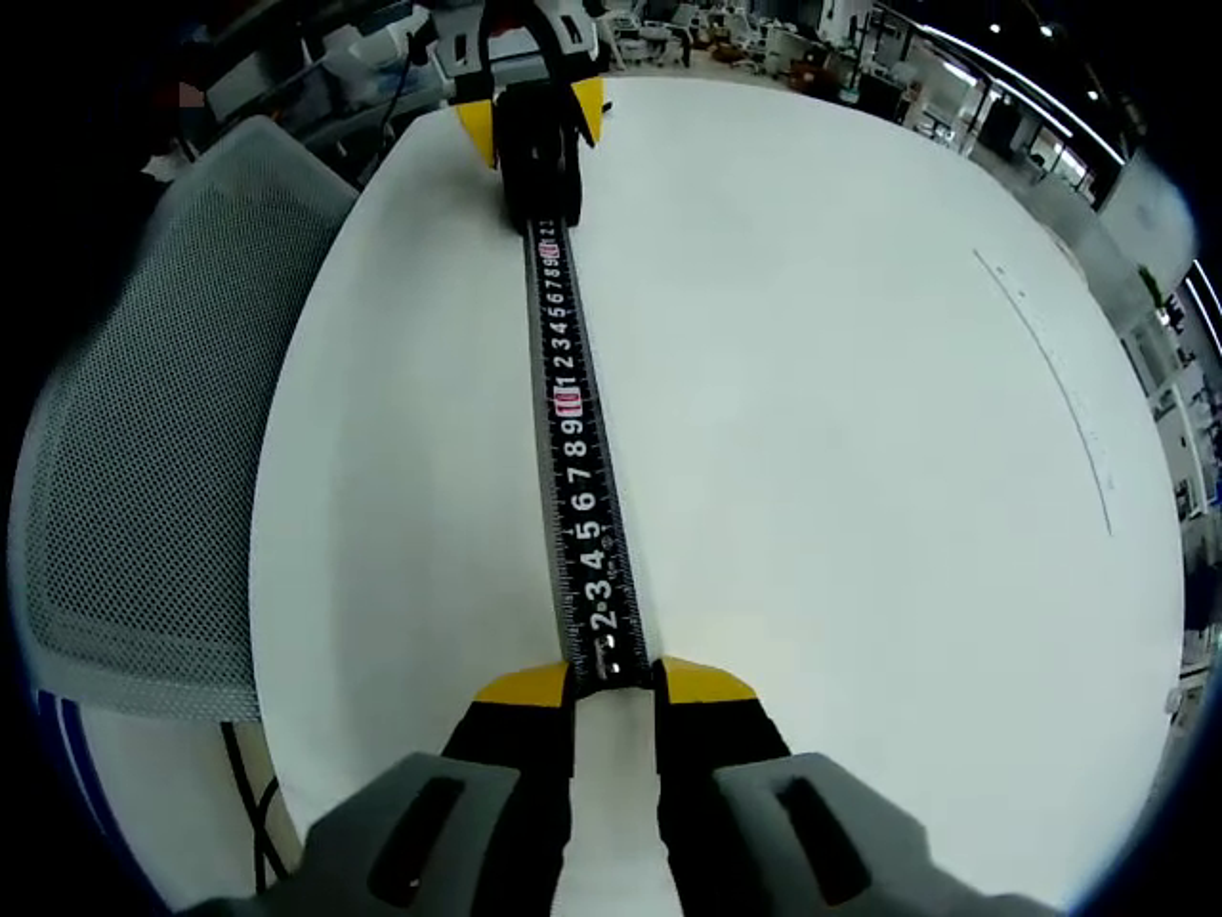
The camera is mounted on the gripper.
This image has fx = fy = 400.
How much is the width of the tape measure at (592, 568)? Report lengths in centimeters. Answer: about 2.4 cm
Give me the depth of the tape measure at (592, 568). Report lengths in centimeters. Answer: about 12.5 cm
